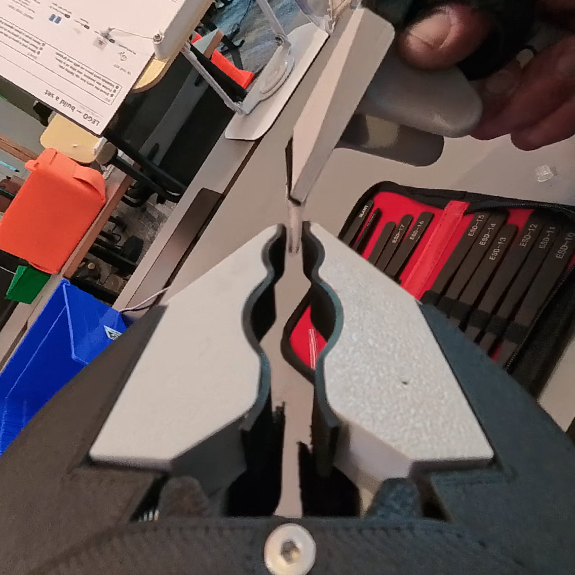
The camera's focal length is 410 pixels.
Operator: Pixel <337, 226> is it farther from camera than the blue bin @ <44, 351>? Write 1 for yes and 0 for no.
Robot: 0
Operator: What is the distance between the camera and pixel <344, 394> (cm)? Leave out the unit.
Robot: 7.5
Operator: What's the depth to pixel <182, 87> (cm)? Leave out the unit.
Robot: 150.1
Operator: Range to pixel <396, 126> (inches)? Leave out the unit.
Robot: 6.6
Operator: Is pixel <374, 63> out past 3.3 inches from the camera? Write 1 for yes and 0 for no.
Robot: 1
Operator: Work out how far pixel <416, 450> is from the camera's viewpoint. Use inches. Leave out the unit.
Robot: 2.6
